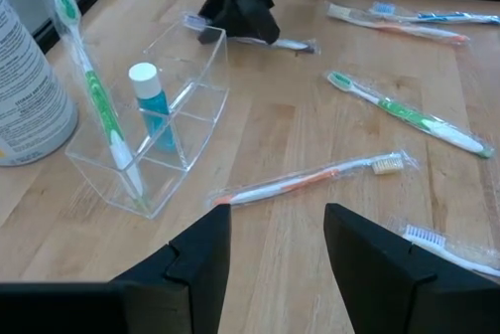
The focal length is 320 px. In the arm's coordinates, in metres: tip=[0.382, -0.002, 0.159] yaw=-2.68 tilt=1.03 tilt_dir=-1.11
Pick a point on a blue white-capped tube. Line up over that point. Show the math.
Blue white-capped tube: pixel (150, 105)
Where the gripper would land: (261, 322)
Gap right in the image ≈ -0.093 m
Gap up in the image ≈ 0.150 m
Image right, in the arm's axes = (cos(yaw), sin(yaw)) = (cos(-2.68), sin(-2.68)) = (-0.895, -0.445)
Image up, in the arm's axes = (-sin(yaw), cos(yaw)) = (0.445, -0.895)
Move = gap right × image right + gap up × image up = -0.093 × (-0.895, -0.445) + 0.150 × (0.445, -0.895) = (0.150, -0.093) m
New position = tip + move = (0.382, -0.002) + (0.150, -0.093) = (0.532, -0.095) m
Length of the move = √(0.150² + (-0.093)²) = 0.176 m
Lined up to begin with (within 0.02 m)? 0.176 ≥ 0.02, so no
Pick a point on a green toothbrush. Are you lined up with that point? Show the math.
Green toothbrush: pixel (96, 105)
Where the gripper would land: (261, 322)
Gap right in the image ≈ -0.132 m
Gap up in the image ≈ 0.139 m
Image right, in the arm's axes = (cos(yaw), sin(yaw)) = (cos(-2.68), sin(-2.68)) = (-0.895, -0.445)
Image up, in the arm's axes = (-sin(yaw), cos(yaw)) = (0.445, -0.895)
Move = gap right × image right + gap up × image up = -0.132 × (-0.895, -0.445) + 0.139 × (0.445, -0.895) = (0.180, -0.066) m
New position = tip + move = (0.382, -0.002) + (0.180, -0.066) = (0.562, -0.068) m
Length of the move = √(0.180² + (-0.066)²) = 0.192 m
Lined up (within 0.02 m)? 0.192 ≥ 0.02, so no
